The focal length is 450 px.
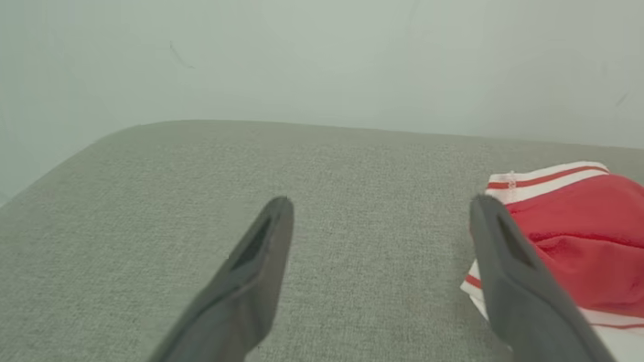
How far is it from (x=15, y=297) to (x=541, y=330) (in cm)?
28.9

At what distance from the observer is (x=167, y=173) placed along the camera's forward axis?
14.75 inches

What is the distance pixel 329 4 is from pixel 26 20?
16.17 inches

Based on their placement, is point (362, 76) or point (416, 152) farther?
point (362, 76)

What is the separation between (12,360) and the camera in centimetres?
22.6

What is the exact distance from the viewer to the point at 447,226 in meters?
0.283

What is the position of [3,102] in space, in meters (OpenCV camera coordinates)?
(-0.466, -0.115, 0.700)

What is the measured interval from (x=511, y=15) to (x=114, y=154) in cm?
45.6

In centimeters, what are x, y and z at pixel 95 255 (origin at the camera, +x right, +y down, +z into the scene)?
(-14.0, 4.7, 29.0)

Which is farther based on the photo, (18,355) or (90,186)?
(90,186)

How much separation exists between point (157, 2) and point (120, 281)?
0.436 metres

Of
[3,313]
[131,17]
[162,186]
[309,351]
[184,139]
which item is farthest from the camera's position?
[131,17]

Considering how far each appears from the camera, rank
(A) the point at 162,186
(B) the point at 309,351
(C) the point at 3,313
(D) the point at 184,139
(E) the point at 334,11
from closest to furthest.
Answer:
(B) the point at 309,351, (C) the point at 3,313, (A) the point at 162,186, (D) the point at 184,139, (E) the point at 334,11

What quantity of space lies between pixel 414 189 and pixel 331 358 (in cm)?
15.4

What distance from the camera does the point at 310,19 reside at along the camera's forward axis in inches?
22.02

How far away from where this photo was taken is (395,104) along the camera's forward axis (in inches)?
23.08

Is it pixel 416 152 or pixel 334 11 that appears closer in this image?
pixel 416 152

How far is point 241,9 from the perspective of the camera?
570mm

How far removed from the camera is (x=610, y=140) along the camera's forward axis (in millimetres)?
552

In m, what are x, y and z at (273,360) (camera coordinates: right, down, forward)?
(-0.022, 0.085, 0.210)

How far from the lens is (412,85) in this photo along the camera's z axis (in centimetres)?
57.1

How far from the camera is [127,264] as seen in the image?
0.278m

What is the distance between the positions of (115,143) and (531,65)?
1.566 ft
